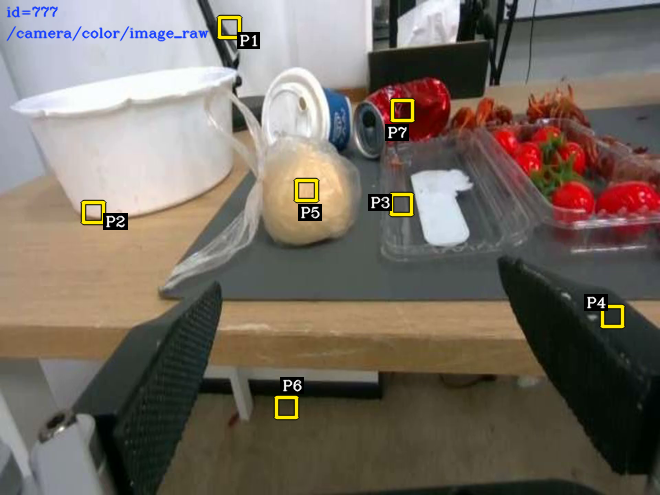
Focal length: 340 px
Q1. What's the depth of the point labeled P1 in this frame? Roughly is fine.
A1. About 77cm from the camera.

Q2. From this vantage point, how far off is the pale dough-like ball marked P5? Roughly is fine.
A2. Approximately 26cm.

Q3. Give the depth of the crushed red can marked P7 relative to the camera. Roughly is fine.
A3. 41cm or so.

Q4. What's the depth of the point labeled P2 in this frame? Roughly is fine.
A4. It's 35cm away.

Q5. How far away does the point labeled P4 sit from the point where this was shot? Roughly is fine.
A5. About 8cm from the camera.

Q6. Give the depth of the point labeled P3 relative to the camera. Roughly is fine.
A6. Looks like 31cm.

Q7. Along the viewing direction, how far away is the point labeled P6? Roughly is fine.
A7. Depth: 115cm.

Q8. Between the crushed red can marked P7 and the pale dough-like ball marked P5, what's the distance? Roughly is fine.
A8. Just about 20cm.

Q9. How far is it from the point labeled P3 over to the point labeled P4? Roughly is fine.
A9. It comes to 24cm.

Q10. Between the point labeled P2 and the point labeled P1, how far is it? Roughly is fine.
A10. 55cm

